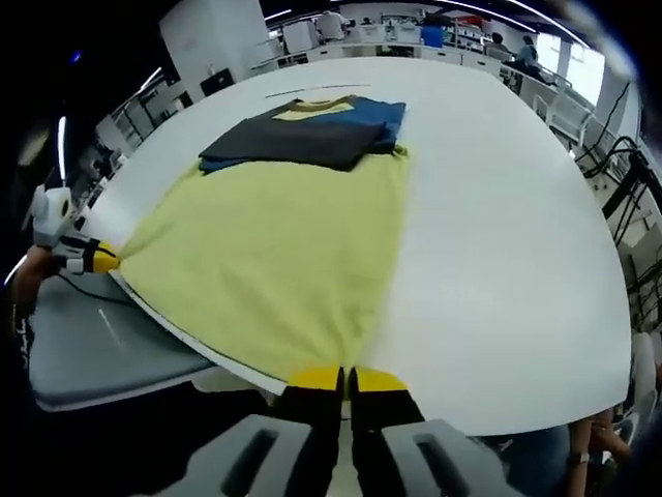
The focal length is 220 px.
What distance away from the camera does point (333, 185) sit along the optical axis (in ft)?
0.646

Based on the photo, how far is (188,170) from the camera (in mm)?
296

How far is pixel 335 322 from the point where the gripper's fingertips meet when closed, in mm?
25

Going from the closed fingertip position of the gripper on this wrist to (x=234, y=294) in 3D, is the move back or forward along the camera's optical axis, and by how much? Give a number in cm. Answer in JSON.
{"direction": "forward", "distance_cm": 2.6}

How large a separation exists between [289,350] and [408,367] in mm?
74

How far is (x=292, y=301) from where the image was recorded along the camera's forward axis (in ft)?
0.469

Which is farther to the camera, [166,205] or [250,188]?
[166,205]

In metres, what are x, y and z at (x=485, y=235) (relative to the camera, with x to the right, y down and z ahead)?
(0.120, -0.024, 0.153)

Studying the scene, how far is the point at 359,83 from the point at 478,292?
526 mm

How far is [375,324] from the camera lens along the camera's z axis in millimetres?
134

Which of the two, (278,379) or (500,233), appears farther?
(500,233)

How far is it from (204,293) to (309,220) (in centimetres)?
11.3

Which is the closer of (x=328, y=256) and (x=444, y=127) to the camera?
(x=328, y=256)

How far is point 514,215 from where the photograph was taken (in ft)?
0.517

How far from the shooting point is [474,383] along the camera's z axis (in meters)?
0.105

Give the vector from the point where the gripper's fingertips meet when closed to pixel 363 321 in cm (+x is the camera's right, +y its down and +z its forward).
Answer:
(0.2, -2.0, 0.3)

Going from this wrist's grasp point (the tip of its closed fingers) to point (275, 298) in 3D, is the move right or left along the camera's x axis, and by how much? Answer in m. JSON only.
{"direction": "left", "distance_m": 0.057}

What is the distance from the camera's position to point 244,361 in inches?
4.99

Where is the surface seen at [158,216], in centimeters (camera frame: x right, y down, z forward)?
(-28.2, -7.3, 24.2)

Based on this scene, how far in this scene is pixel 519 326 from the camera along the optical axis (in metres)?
0.114

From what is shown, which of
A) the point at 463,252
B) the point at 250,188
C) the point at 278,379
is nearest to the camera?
the point at 278,379

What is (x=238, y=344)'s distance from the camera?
0.439 ft

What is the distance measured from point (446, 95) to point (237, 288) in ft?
1.652

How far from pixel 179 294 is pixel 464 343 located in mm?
240

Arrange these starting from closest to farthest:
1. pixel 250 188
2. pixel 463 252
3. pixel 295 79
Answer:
pixel 463 252
pixel 250 188
pixel 295 79

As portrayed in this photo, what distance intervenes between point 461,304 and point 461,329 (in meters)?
0.017

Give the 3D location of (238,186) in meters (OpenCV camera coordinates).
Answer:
(-0.122, -0.091, 0.224)
